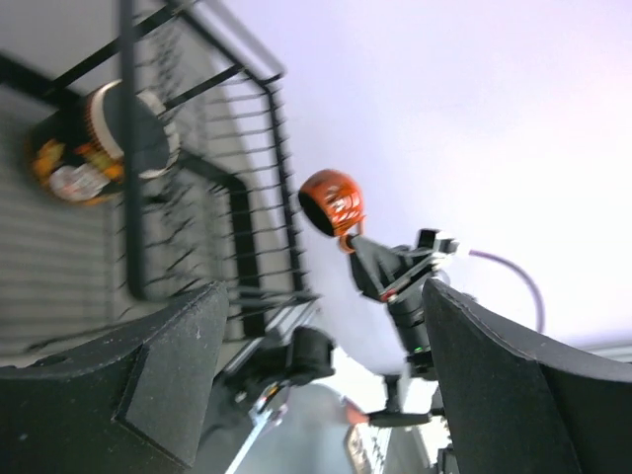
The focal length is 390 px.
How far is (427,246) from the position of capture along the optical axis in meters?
0.579

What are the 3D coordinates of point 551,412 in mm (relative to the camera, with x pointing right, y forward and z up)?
(38, 62, -29)

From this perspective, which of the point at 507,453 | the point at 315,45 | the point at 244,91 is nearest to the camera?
the point at 507,453

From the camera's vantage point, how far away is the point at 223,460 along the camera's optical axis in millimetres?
565

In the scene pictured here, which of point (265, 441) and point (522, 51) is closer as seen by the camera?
point (265, 441)

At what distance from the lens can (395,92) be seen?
80.6 centimetres

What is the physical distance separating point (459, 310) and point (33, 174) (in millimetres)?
463

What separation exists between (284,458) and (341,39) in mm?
839

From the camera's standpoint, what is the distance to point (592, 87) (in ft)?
2.285

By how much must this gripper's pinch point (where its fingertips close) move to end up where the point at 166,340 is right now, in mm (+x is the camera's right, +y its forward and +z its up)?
(-38, -56, -6)

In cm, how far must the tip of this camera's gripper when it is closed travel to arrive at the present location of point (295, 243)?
26.8

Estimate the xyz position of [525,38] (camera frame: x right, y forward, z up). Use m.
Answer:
(0.381, 0.710, 0.372)

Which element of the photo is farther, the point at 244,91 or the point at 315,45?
the point at 244,91

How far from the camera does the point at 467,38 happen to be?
74.0 cm

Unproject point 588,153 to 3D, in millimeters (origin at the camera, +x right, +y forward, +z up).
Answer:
(507, 725, 160)

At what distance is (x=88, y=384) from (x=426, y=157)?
0.824 m

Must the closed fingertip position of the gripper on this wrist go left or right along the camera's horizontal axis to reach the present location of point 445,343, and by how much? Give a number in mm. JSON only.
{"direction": "right", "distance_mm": 37}

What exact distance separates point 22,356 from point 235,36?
378 millimetres

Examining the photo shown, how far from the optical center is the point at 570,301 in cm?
80.5

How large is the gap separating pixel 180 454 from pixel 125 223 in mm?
171

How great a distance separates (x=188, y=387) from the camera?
10.7 cm

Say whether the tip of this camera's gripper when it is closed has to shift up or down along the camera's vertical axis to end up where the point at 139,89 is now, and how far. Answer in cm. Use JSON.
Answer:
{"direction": "up", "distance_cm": 12.1}

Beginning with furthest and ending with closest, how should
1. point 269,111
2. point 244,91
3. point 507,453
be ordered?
point 244,91
point 269,111
point 507,453

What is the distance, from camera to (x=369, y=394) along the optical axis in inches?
28.65

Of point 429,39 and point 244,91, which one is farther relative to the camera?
point 244,91

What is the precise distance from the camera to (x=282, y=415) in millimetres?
728

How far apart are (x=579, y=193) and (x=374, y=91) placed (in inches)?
17.95
